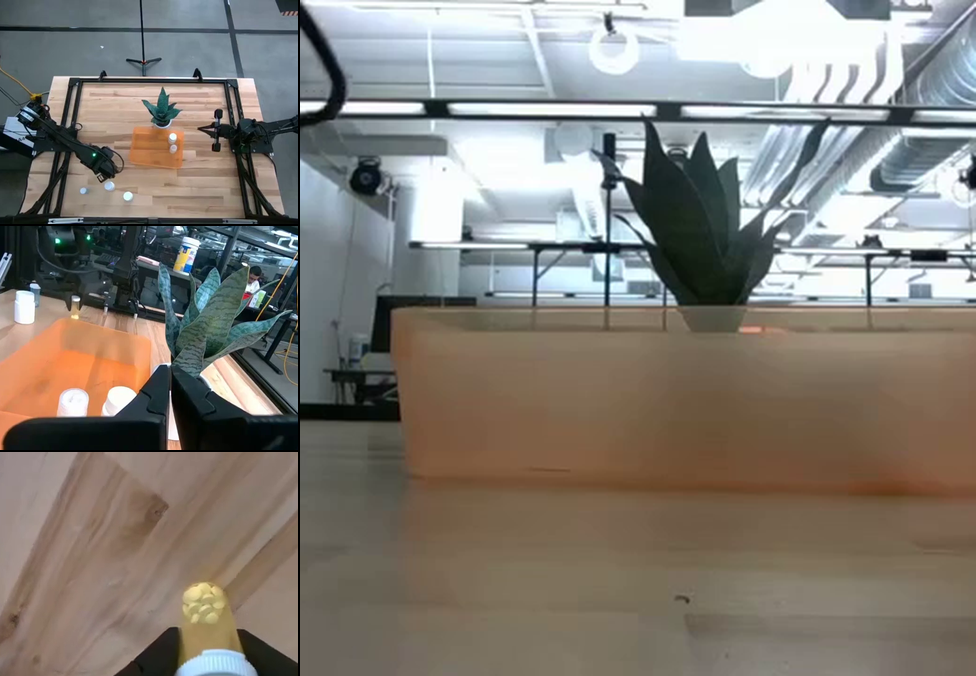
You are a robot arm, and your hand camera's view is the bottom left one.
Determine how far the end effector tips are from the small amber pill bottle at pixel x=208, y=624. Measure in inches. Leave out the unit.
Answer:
0.6
